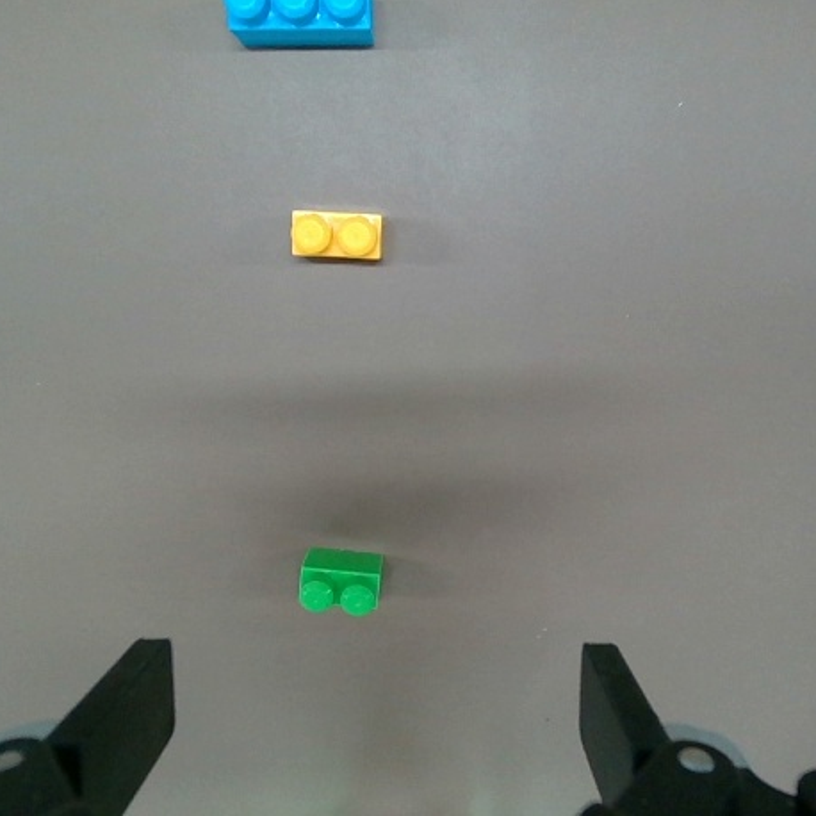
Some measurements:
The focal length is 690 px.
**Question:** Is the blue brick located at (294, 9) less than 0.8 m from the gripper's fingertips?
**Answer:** yep

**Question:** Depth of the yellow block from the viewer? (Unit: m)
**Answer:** 0.477

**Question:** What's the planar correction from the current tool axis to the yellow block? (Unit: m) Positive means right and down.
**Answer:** [-0.061, -0.147]

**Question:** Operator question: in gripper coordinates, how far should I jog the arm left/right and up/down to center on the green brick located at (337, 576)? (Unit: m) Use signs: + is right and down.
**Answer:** [-0.058, 0.111]

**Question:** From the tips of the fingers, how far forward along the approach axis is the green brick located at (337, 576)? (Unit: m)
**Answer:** 0.366

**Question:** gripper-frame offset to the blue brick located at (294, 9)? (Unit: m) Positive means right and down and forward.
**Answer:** [-0.073, -0.285, 0.301]

